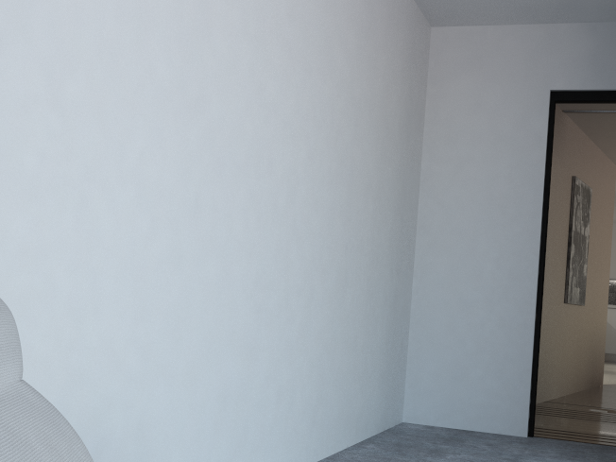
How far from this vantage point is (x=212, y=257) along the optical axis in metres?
2.68

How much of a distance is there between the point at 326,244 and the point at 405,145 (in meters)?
1.40

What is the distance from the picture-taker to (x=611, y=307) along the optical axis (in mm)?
14331

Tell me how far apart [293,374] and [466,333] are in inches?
76.3

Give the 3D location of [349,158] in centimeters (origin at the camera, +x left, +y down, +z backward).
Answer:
(-20, -34, -390)

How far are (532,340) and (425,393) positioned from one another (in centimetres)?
73

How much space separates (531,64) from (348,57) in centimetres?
171

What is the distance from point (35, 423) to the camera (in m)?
1.17

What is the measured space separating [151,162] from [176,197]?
17 centimetres

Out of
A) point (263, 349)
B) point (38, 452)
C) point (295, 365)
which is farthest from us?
point (295, 365)

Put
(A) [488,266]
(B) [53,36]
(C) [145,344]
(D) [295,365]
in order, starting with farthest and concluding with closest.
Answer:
1. (A) [488,266]
2. (D) [295,365]
3. (C) [145,344]
4. (B) [53,36]

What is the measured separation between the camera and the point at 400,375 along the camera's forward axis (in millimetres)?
4987

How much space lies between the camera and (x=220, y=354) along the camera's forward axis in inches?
109

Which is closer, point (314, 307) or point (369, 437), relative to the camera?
point (314, 307)

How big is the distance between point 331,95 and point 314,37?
31 cm

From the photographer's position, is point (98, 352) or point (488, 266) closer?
point (98, 352)

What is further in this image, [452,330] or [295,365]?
[452,330]

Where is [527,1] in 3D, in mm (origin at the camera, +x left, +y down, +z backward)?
(-1252, -1304, -4712)

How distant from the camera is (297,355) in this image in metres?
3.40

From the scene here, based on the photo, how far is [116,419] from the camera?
87.3 inches

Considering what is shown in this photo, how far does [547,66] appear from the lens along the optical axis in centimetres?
501

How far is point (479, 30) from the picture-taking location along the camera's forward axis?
518 centimetres

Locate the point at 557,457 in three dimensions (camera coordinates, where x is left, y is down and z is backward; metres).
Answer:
(-1.29, 1.17, -4.19)
